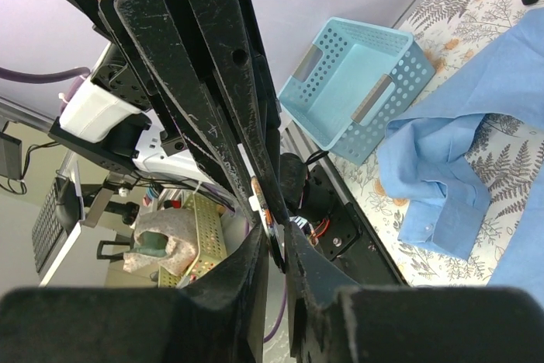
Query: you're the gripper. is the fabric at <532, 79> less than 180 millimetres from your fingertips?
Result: No.
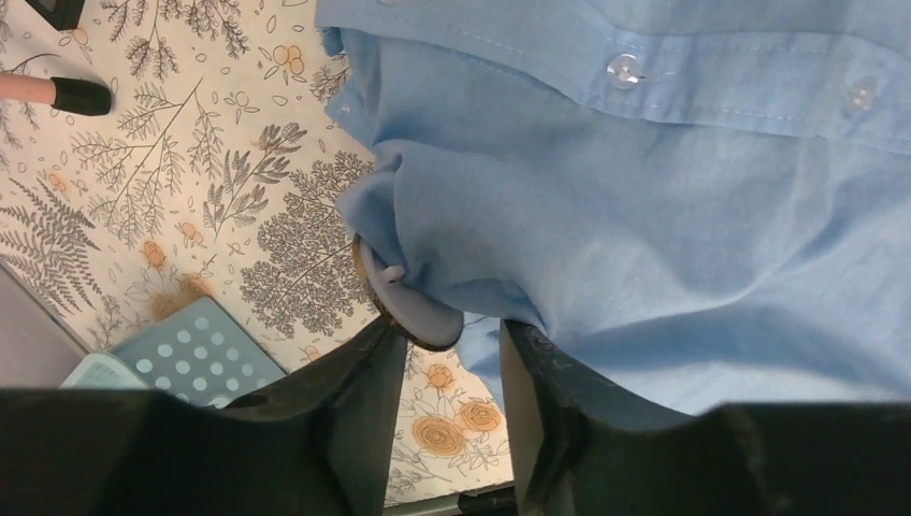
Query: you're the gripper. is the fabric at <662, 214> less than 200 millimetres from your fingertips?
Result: Yes.
